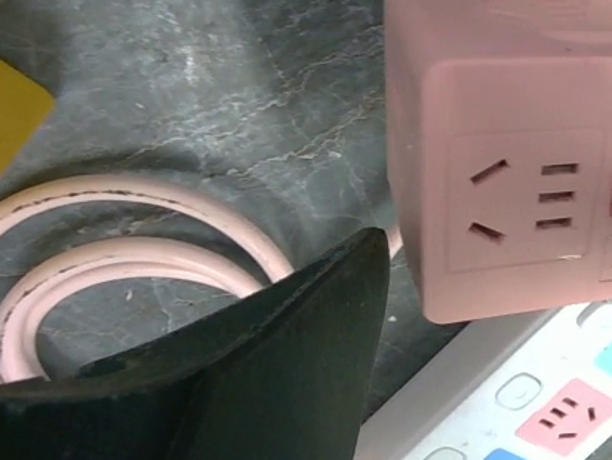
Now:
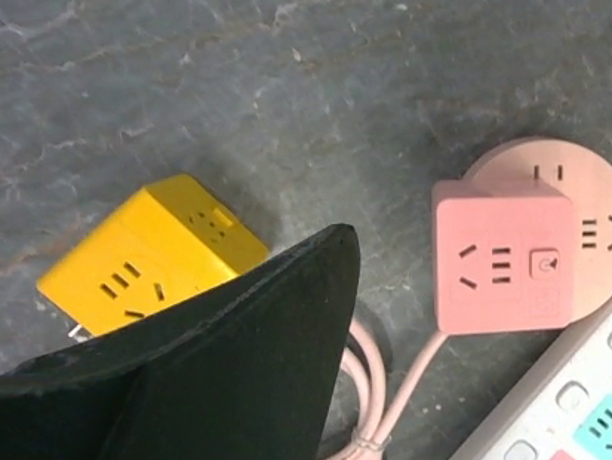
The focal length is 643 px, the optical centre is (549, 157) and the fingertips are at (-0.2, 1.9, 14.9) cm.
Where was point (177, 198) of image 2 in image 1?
out of view
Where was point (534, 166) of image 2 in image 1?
out of view
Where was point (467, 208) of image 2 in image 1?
[492, 82]
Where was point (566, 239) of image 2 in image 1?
out of view
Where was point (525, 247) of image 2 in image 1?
[608, 160]
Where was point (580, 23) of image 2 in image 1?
out of view
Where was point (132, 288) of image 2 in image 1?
out of view
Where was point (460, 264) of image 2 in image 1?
[472, 196]
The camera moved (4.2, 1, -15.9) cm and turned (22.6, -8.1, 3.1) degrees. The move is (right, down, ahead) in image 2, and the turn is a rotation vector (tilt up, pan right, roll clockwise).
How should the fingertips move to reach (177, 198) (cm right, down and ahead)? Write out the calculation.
Same point in image 1: out of view, so can't triangulate
Depth by eye ≈ 28.7 cm
Right of the camera ≈ -16.8 cm
Down from the camera ≈ 1.8 cm
From the fingertips = (right, down, depth) - fingertips = (-16.8, 1.8, 28.7) - (-0.2, 1.9, 14.9) = (-16.6, -0.1, 13.8) cm
Would the fingertips close on that exact spot? no
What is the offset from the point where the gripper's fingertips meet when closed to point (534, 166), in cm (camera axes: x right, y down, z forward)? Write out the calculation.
Same point in image 1: out of view, so can't triangulate
Depth by eye ≈ 33.4 cm
Right of the camera = (x - centre x) × depth / focal length = (534 - 549) × 33.4 / 643 = -0.8 cm
Down from the camera = (y - centre y) × depth / focal length = (166 - 157) × 33.4 / 643 = 0.5 cm
From the fingertips = (right, down, depth) - fingertips = (-0.8, 0.5, 33.4) - (-0.2, 1.9, 14.9) = (-0.6, -1.4, 18.5) cm
Would the fingertips close on that exact spot? no
